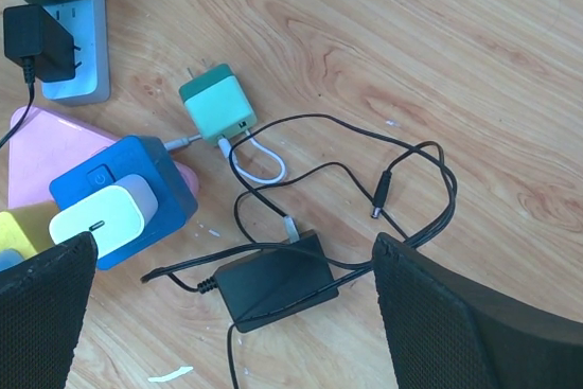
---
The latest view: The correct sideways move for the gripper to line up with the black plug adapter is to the left.
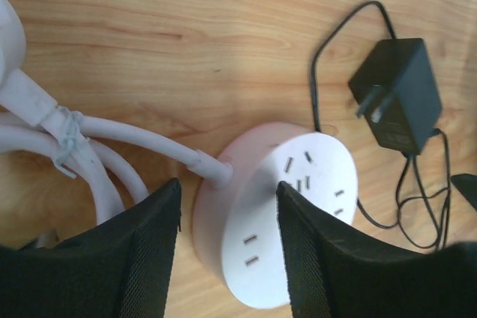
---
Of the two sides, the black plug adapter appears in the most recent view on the right.
